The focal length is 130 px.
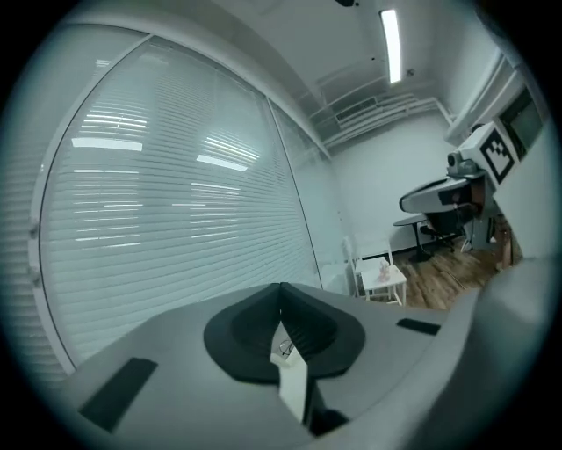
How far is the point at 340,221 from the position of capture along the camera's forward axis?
177.3 cm

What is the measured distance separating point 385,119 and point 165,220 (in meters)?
3.787

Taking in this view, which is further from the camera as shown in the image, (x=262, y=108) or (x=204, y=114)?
(x=262, y=108)

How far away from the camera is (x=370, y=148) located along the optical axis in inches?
98.81

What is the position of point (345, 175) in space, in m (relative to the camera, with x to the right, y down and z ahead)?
(1.526, -1.113, 2.839)

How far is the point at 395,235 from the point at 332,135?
2.657 meters

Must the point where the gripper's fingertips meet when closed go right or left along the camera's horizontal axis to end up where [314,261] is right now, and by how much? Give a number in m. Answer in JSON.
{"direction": "right", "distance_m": 0.222}

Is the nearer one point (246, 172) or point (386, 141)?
point (246, 172)

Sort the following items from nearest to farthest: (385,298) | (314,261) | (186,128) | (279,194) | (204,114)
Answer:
(186,128)
(204,114)
(279,194)
(314,261)
(385,298)

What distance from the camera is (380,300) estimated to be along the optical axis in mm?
1209

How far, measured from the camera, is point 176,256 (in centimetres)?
29.0

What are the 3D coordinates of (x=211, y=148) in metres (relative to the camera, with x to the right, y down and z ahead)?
(-0.273, -0.289, 0.446)

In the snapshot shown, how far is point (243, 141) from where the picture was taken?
1.994 feet

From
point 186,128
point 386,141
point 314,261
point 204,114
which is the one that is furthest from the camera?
point 386,141

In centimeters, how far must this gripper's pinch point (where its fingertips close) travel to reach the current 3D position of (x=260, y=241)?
44.5

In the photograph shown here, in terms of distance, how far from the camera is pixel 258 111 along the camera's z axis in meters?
0.818

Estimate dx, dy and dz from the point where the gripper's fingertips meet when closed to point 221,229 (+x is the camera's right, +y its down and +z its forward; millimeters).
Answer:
(-205, -29, 309)

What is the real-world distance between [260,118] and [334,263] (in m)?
1.361

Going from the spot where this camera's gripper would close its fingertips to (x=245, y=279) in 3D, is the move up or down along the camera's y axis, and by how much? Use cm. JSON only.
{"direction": "down", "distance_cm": 15.1}

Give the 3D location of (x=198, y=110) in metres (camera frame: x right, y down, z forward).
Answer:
(-0.361, -0.491, 0.415)

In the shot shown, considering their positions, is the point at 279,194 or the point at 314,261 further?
the point at 314,261

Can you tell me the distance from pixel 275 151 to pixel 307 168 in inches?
21.06

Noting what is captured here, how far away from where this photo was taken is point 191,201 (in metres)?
0.357

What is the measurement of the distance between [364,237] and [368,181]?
6.270ft

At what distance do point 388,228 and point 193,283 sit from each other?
126.75 inches

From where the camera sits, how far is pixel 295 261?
70.5 centimetres

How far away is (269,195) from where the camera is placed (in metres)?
0.661
